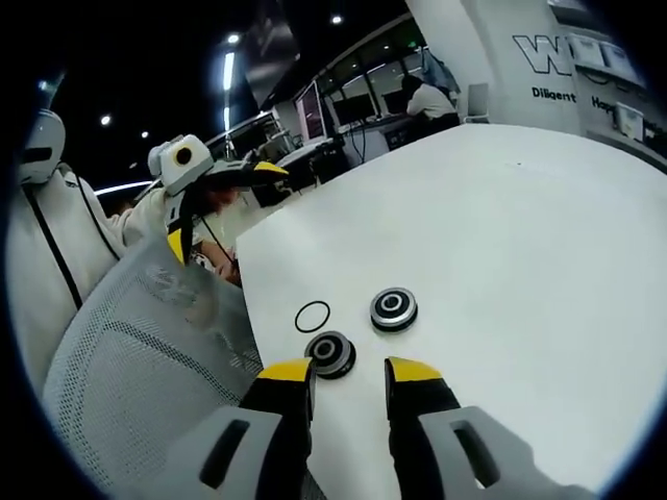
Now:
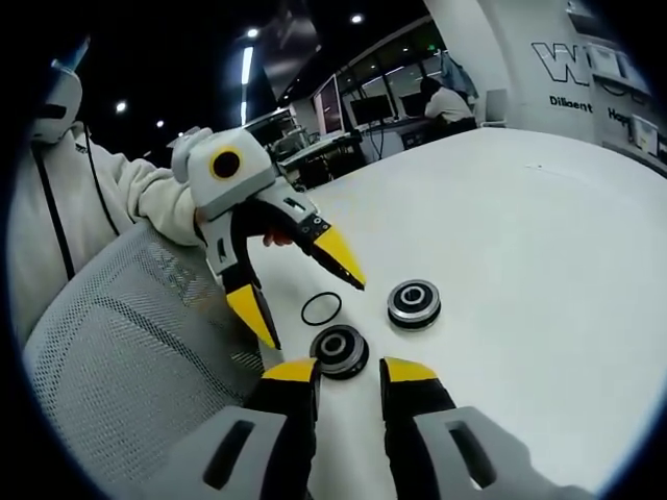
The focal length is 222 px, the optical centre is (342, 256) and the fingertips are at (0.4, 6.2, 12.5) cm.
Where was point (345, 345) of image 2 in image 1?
[334, 349]
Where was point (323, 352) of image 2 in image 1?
[316, 356]
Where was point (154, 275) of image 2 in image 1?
[156, 295]
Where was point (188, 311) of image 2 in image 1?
[190, 327]
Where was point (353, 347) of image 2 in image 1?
[342, 350]
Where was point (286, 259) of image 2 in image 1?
[278, 271]
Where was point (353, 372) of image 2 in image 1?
[343, 371]
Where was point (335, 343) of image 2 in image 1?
[325, 347]
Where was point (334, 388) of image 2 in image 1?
[327, 386]
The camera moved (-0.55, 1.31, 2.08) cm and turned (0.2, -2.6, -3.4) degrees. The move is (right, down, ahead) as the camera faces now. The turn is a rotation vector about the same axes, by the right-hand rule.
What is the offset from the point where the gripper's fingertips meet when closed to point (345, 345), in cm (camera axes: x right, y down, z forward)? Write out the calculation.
Same point in image 1: (334, 349)
Lens distortion: small
Without the rotation = (334, 349) rotated by (-0.2, 2.6, 3.4) degrees = (339, 349)
Parallax in x = 339 - 345 = -6 px, too small to triangulate
Depth ~ 14.9 cm
Right of the camera ~ 0.2 cm
Down from the camera ~ 6.3 cm
Offset = (right, down, depth) - fingertips = (0.2, 6.3, 14.9) - (0.4, 6.2, 12.5) = (-0.2, 0.1, 2.4) cm
If I closed now, would that point be between the fingertips? no
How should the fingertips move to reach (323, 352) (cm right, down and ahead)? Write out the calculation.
Same point in image 1: (316, 356)
Lens distortion: small
Without the rotation = (316, 356) rotated by (-0.2, 2.6, 3.4) degrees = (320, 355)
Parallax in x = 320 - 323 = -3 px, too small to triangulate
Depth ~ 14.9 cm
Right of the camera ~ -1.3 cm
Down from the camera ~ 6.9 cm
Offset = (right, down, depth) - fingertips = (-1.3, 6.9, 14.9) - (0.4, 6.2, 12.5) = (-1.7, 0.7, 2.4) cm
If I closed now, would that point be between the fingertips? no
